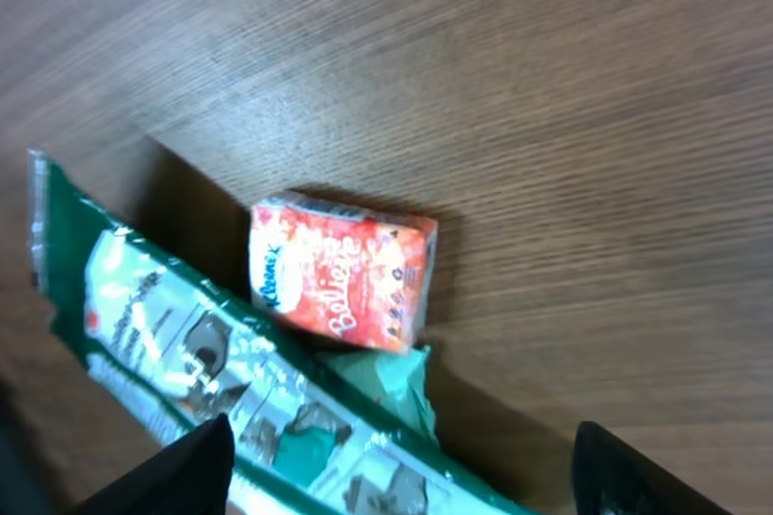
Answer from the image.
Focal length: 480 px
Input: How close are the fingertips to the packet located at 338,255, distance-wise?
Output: The packet located at 338,255 is 10.7 centimetres away.
